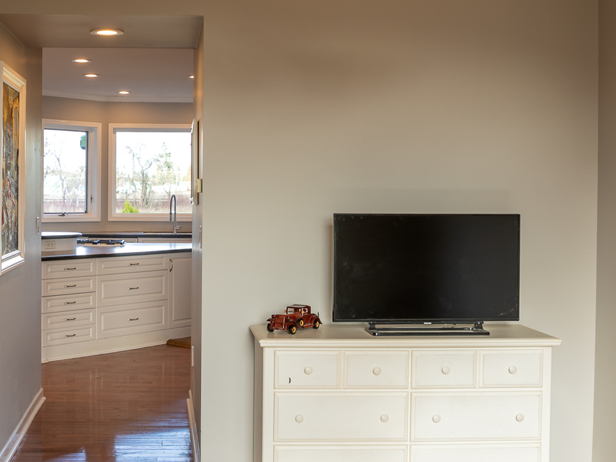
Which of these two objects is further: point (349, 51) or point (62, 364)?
point (62, 364)

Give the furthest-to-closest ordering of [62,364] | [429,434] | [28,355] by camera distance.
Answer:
1. [62,364]
2. [28,355]
3. [429,434]

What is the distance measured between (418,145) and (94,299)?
3625mm

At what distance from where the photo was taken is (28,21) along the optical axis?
3527 millimetres

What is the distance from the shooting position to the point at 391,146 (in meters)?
3.70

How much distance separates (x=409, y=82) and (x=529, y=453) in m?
1.79

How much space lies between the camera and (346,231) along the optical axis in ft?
11.4

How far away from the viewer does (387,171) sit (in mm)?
3704

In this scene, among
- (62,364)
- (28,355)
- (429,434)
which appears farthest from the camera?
(62,364)

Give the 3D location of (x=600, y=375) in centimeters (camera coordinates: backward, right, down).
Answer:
(-393, 139, 70)

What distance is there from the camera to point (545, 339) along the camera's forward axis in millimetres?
3520

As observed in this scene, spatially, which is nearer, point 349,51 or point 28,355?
point 349,51

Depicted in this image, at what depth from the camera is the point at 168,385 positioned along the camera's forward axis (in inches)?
213

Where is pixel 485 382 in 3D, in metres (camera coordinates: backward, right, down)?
(-3.48, 0.76, 0.67)

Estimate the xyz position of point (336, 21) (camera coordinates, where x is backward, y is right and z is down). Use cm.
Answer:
(-361, 13, -102)

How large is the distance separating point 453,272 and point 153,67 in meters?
4.12

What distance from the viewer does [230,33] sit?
11.5 ft

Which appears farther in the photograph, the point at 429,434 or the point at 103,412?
the point at 103,412

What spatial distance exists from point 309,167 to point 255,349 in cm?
92

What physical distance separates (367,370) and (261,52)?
1.56 m

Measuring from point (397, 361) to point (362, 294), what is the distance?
33 centimetres

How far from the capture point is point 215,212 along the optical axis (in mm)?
3525

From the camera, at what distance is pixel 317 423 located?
11.0 ft
